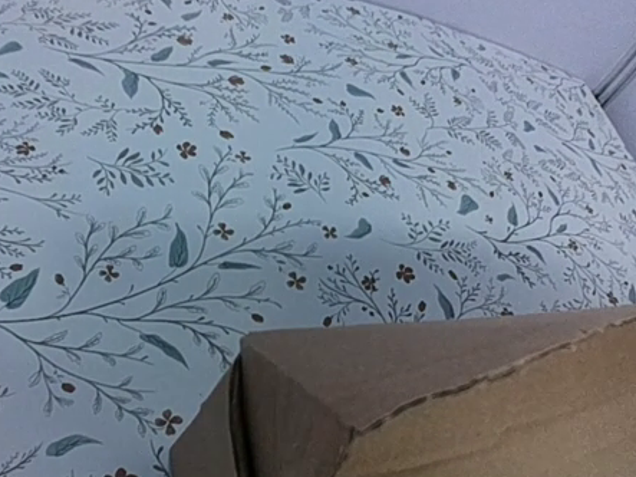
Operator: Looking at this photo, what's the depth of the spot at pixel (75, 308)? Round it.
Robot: 27cm
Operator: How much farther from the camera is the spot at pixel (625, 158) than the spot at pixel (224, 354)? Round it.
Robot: 40cm
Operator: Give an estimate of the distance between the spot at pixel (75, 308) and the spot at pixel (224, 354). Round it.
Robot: 10cm
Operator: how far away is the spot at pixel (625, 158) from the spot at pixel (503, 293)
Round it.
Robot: 47cm
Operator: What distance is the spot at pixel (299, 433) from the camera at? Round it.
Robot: 7cm
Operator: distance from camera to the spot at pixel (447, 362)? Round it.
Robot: 8cm
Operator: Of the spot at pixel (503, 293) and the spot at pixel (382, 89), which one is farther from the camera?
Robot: The spot at pixel (382, 89)
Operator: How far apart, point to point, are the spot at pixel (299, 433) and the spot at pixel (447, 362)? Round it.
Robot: 3cm
